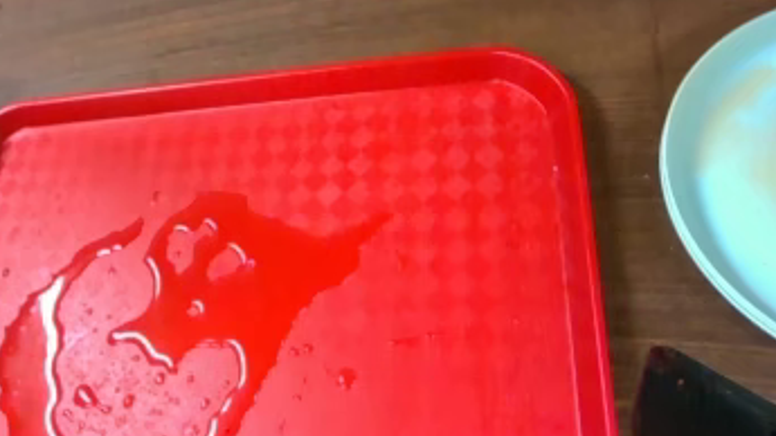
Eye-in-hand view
- side offset from the gripper to the tray near 248,315 (cm; count right as positive): -2.0
- the tray near 248,315 along-axis offset from the gripper tips (cm): 23.8
